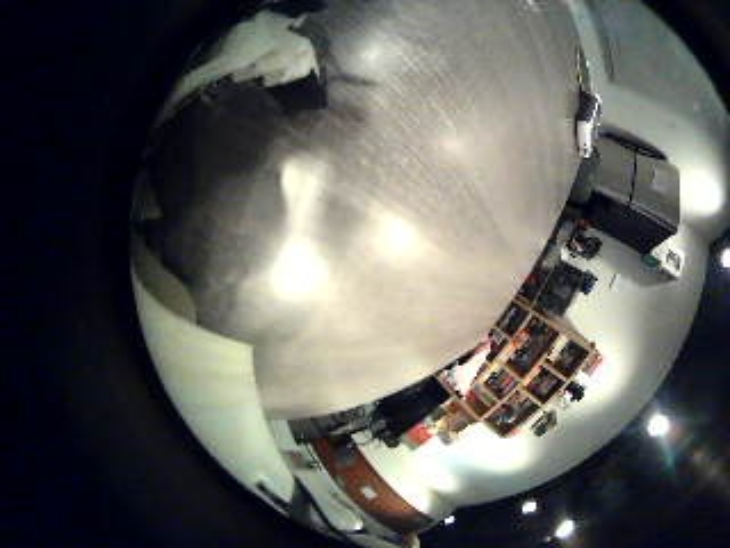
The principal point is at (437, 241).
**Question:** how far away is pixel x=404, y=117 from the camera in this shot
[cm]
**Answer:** 8.5 cm

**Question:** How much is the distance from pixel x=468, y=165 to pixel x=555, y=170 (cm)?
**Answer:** 28.2 cm

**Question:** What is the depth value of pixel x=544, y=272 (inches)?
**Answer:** 72.4 in

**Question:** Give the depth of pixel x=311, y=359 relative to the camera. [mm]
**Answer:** 107 mm

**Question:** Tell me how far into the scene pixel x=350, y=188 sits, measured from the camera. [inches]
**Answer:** 3.3 in

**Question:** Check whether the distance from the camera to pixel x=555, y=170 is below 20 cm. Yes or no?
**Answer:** no

